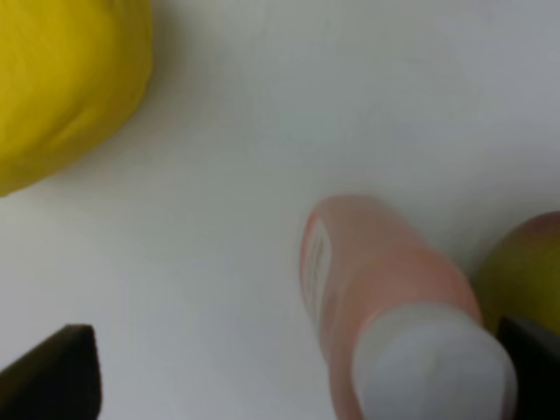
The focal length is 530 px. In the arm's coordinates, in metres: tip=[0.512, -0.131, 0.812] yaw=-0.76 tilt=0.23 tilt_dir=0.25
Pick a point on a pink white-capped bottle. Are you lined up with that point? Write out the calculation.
Pink white-capped bottle: pixel (385, 306)
Where the gripper would land: (264, 250)
Offset right in the picture: about 0.017 m
Offset up in the picture: about 0.012 m, after correcting for the viewing angle (in raw pixels, the point is below the landing spot)
Picture right, in the arm's axes = (cos(yaw), sin(yaw)) = (cos(-0.76), sin(-0.76)) = (0.725, -0.689)
Picture up, in the arm's axes = (-sin(yaw), cos(yaw)) = (0.689, 0.725)
Move = offset right * picture right + offset up * picture up = 0.017 * (0.725, -0.689) + 0.012 * (0.689, 0.725) = (0.021, -0.003) m
Goal = tip + move = (0.512, -0.131) + (0.021, -0.003) = (0.533, -0.134) m
Length of the move = sqrt(0.021^2 + (-0.003)^2) = 0.021 m
Lined up (within 0.02 m)? 0.021 >= 0.02, so no
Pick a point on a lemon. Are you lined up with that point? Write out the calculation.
Lemon: pixel (61, 79)
Where the gripper would land: (264, 250)
Offset right in the picture: about -0.054 m
Offset up in the picture: about 0.061 m
Picture right, in the arm's axes = (cos(yaw), sin(yaw)) = (cos(-0.76), sin(-0.76)) = (0.725, -0.689)
Picture up, in the arm's axes = (-sin(yaw), cos(yaw)) = (0.689, 0.725)
Move = offset right * picture right + offset up * picture up = -0.054 * (0.725, -0.689) + 0.061 * (0.689, 0.725) = (0.003, 0.081) m
Goal = tip + move = (0.512, -0.131) + (0.003, 0.081) = (0.515, -0.050) m
Length of the move = sqrt(0.003^2 + 0.081^2) = 0.081 m
Lined up (within 0.02 m)? 0.081 >= 0.02, so no
